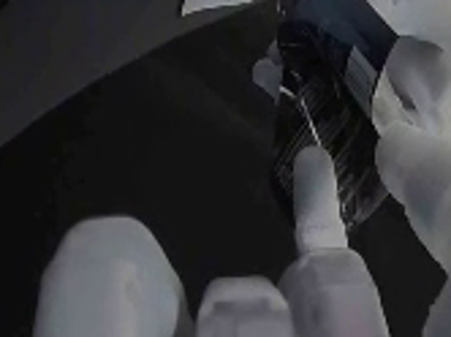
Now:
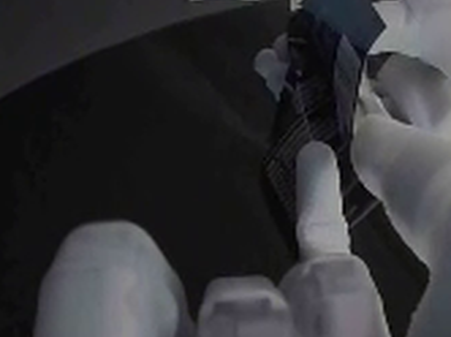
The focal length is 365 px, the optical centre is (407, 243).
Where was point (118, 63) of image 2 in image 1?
[120, 89]
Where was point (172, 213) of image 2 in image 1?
[188, 225]
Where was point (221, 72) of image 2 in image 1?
[223, 80]
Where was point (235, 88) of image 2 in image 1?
[238, 93]
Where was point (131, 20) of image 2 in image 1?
[127, 44]
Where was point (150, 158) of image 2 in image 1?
[162, 176]
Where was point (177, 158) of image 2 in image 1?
[189, 172]
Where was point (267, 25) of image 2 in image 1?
[264, 25]
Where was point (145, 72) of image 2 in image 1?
[148, 92]
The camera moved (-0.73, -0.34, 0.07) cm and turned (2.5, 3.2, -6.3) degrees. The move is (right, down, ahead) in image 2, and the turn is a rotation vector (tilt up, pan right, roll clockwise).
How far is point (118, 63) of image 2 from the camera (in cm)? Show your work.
Match in image 1: (120, 89)
Lens distortion: too large to triangulate
Depth by eye ≈ 57.3 cm
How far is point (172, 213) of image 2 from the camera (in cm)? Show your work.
Match in image 1: (188, 225)
Lens distortion: too large to triangulate
Depth by eye ≈ 58.1 cm
